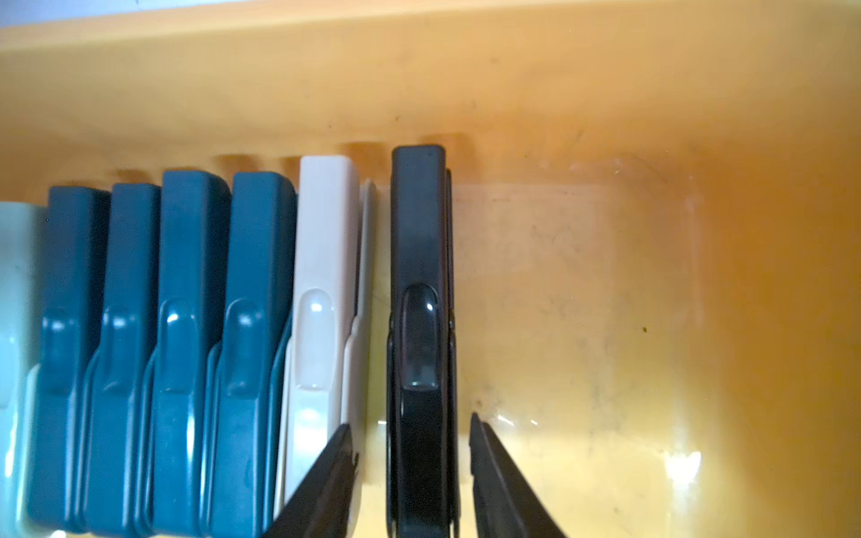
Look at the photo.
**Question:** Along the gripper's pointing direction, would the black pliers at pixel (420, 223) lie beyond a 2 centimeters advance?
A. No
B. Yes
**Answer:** B

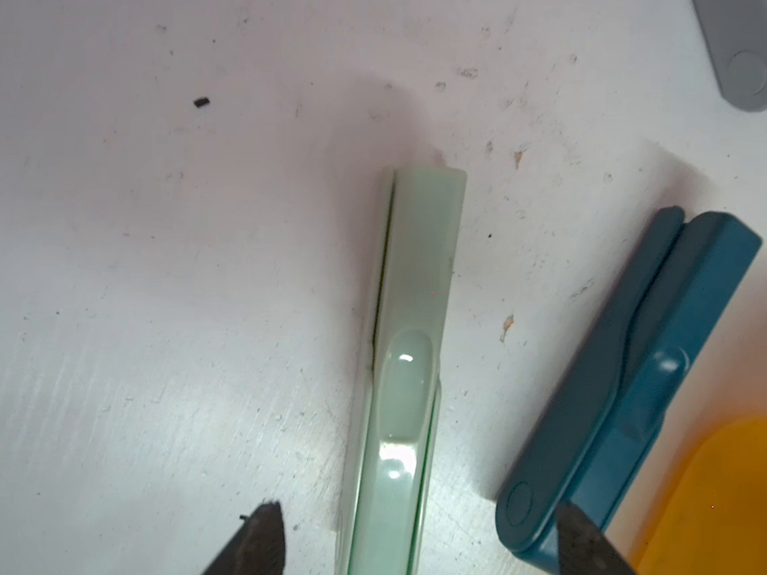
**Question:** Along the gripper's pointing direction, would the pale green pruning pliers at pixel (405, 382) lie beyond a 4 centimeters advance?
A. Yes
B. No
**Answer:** A

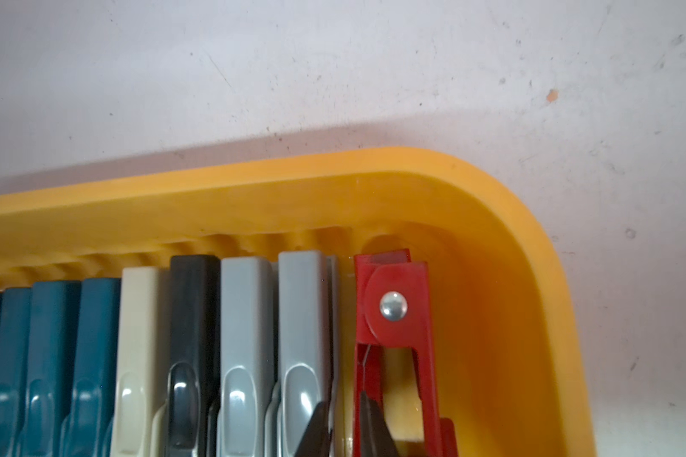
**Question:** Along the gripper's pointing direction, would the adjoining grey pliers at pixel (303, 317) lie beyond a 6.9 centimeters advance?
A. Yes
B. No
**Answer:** B

